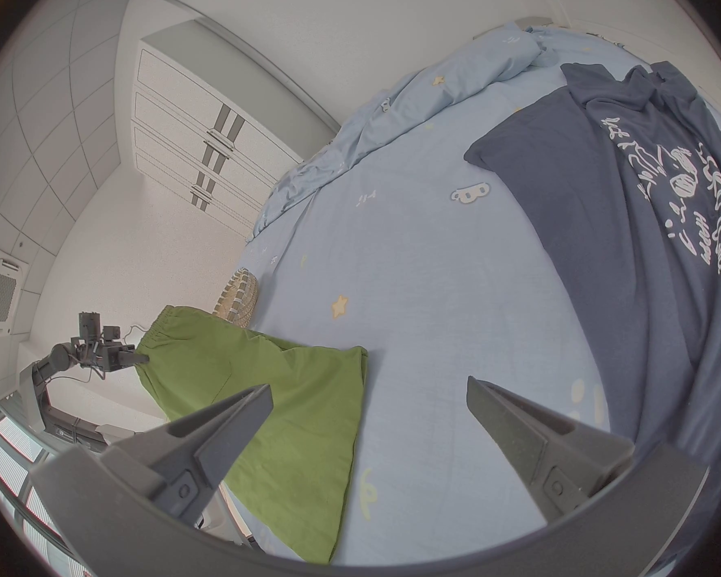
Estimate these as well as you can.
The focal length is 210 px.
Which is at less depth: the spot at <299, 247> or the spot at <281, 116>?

The spot at <299, 247>.

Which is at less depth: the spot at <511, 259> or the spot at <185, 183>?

The spot at <511, 259>.

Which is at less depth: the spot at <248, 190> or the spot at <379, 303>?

The spot at <379, 303>.

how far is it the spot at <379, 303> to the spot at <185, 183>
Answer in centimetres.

244.9 centimeters.

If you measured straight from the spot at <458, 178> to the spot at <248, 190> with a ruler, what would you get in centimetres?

183.5 centimeters.

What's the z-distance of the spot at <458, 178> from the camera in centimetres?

26.0 centimeters.

